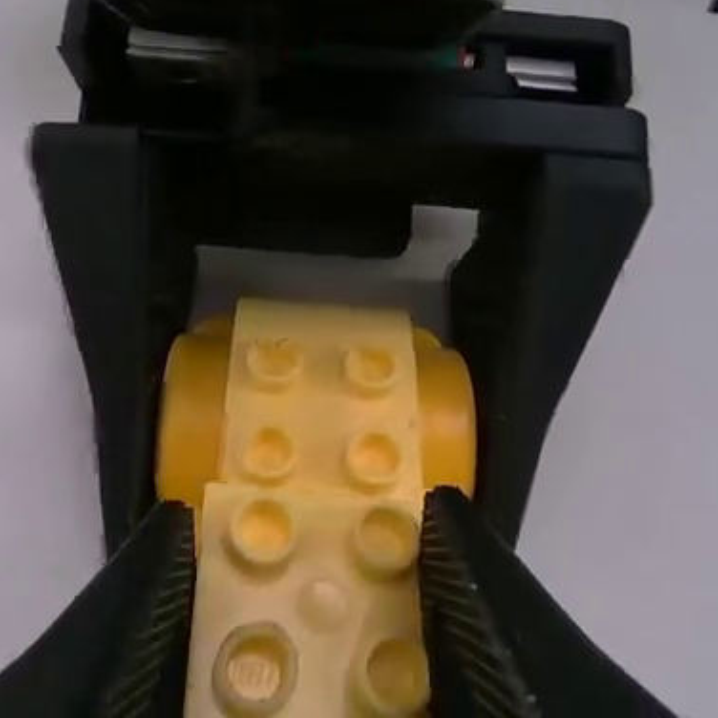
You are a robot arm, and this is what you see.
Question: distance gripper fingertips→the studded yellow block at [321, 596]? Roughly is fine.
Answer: 10 millimeters

